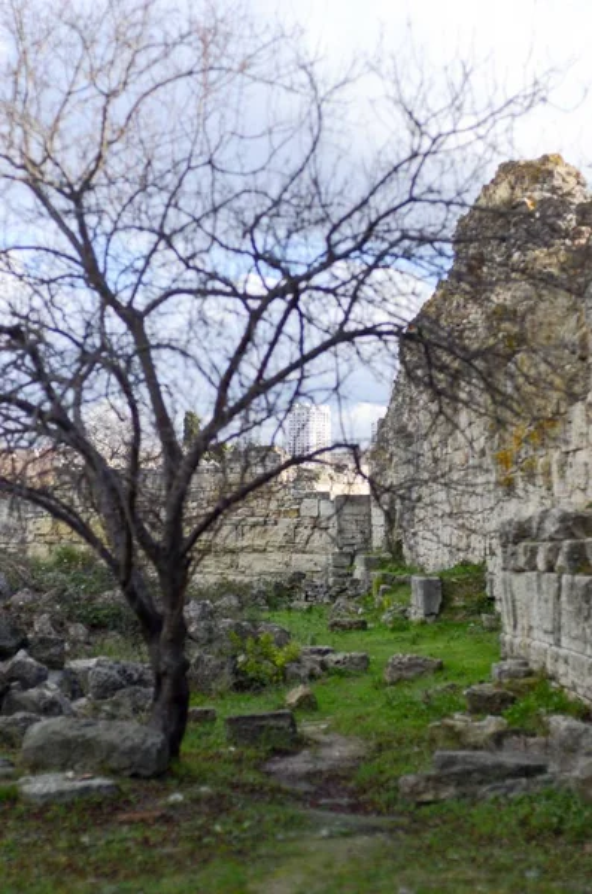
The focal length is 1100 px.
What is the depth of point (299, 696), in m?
10.04
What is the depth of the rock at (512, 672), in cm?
964.8
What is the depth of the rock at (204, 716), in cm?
921.1
